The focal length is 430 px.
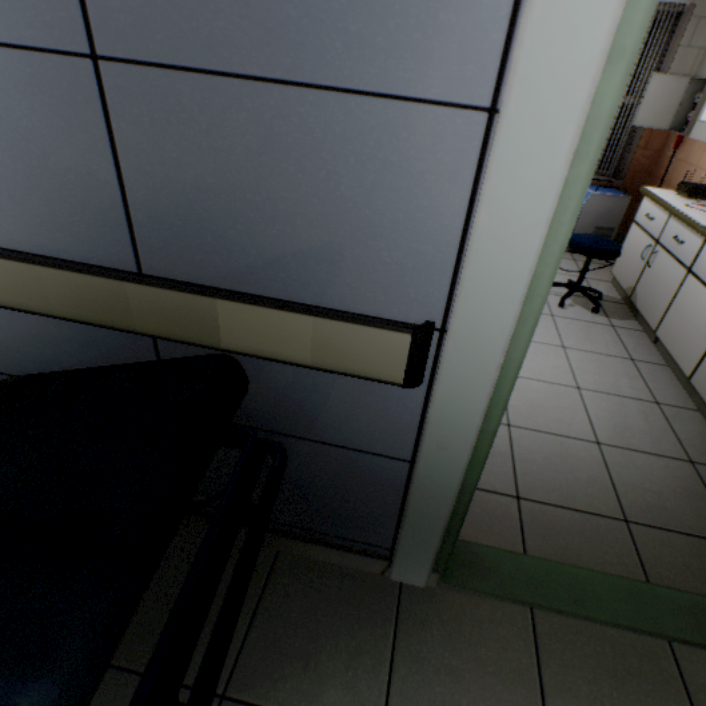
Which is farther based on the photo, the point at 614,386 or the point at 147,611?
the point at 614,386

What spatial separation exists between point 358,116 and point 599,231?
193 inches

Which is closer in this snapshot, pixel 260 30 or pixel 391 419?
pixel 260 30

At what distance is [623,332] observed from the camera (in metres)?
3.44

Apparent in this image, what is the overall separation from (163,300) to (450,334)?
743 mm

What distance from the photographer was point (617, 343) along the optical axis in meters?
3.29

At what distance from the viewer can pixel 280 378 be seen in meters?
1.27

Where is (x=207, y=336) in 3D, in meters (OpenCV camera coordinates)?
(-0.39, -0.05, 1.17)

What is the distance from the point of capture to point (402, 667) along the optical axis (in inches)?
57.2

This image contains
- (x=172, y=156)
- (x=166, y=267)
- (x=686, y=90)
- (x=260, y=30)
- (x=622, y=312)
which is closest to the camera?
(x=260, y=30)

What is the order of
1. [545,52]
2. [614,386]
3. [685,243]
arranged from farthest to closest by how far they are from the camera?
[685,243] > [614,386] > [545,52]

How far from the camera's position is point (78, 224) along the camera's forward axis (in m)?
1.12

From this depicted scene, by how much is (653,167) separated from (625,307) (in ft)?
7.67

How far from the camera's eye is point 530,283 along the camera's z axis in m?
0.94

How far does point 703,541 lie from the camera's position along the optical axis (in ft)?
6.28

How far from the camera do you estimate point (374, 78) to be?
2.60 ft

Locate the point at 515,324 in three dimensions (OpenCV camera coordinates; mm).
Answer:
(389, -68, 1000)

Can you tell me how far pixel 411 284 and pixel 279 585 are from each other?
4.20 feet

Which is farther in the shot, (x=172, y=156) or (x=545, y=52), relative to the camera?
(x=172, y=156)

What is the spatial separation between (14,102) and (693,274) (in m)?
3.70

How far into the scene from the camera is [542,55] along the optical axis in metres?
0.69

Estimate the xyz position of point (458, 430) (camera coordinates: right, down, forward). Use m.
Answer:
(0.30, 0.21, 1.19)

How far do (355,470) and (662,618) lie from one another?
1.33m
